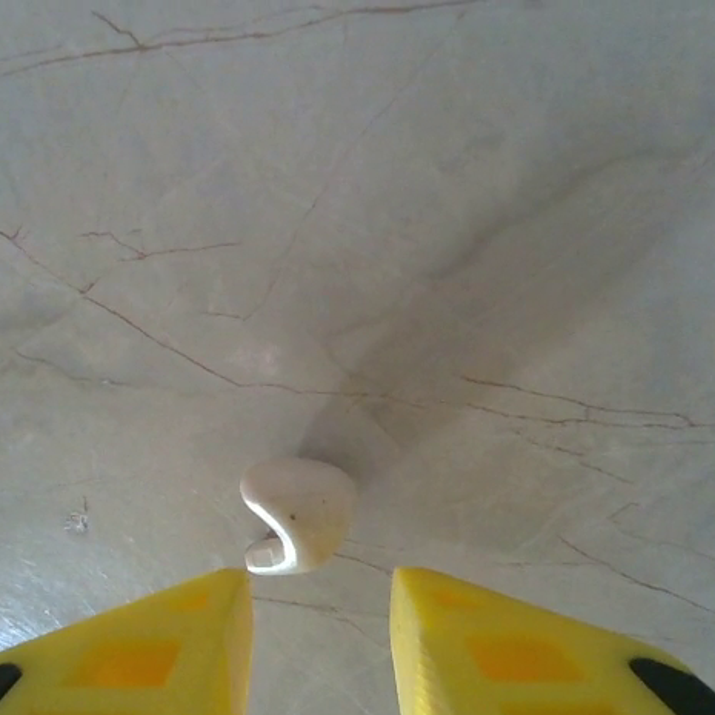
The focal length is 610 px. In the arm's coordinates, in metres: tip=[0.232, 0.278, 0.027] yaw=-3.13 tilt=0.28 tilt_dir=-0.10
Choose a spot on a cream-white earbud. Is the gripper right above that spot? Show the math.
Cream-white earbud: pixel (297, 515)
Going straight down, the gripper lands at: (331, 566)
Error right in the picture ≈ -0.005 m
Error up in the picture ≈ 0.010 m
Picture right, in the arm's axes = (cos(yaw), sin(yaw)) = (cos(-3.13), sin(-3.13)) = (-1.000, -0.012)
Picture up, in the arm's axes = (-sin(yaw), cos(yaw)) = (0.012, -1.000)
Move = error right × picture right + error up × picture up = -0.005 × (-1.000, -0.012) + 0.010 × (0.012, -1.000) = (0.005, -0.010) m
New position = tip + move = (0.232, 0.278) + (0.005, -0.010) = (0.237, 0.268) m
Length of the move = √(0.005² + (-0.010)²) = 0.011 m
Lined up (within 0.02 m)? 0.011 < 0.02, so yes
